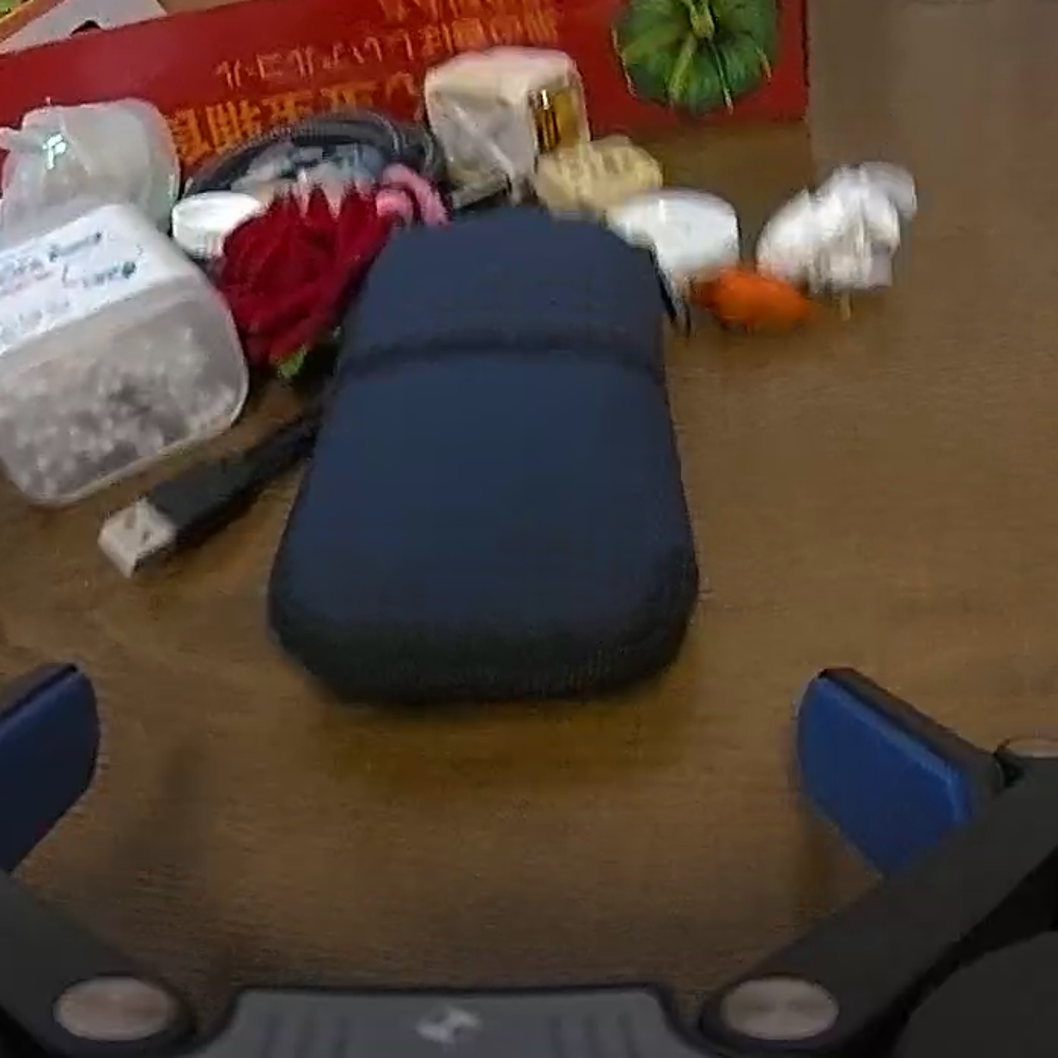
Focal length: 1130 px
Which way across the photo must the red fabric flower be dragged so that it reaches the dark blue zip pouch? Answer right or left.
right
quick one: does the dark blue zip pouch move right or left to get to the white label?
left
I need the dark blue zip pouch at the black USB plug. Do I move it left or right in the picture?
left
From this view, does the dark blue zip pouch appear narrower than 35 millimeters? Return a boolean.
false
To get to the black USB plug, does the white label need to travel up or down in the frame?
down
